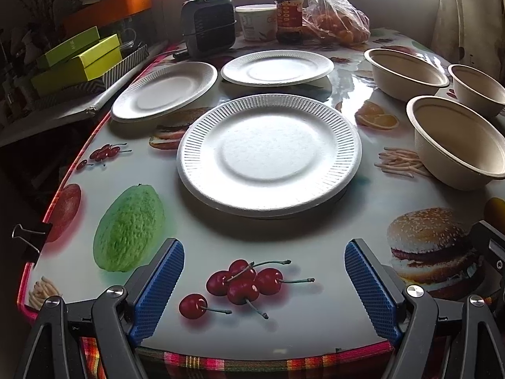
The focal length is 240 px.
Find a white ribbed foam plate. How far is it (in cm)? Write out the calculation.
Location: (260, 156)
Opposite edges: (177, 155), (360, 155)
Span in pixels = 360 - 177 = 183 px
Real span ≈ 16.9 cm
Distance from the camera = focal length * real span / span in pixels = 240 * 16.9 / 183 = 22.2 cm
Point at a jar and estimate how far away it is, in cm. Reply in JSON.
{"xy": [288, 1], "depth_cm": 42.1}
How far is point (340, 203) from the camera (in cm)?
18.5
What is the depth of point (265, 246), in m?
0.165
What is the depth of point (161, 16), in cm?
65.1
